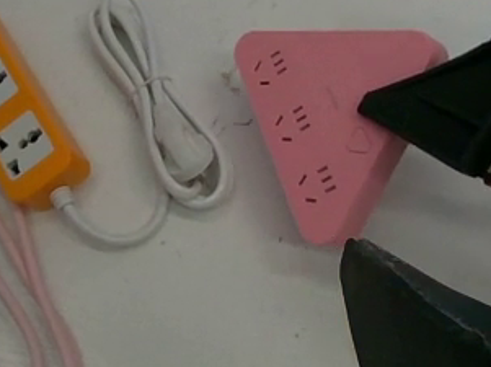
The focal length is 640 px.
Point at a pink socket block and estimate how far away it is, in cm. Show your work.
Position in the image: (305, 79)
Edges: (340, 31), (340, 243)
Apparent span = 243 - 31 = 212 px
Real span ~ 12.7 cm
Depth = focal length * real span / apparent span = 640 * 12.7 / 212 = 38.3 cm
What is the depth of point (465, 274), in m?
0.42
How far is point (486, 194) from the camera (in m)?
0.46
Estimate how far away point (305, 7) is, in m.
0.52
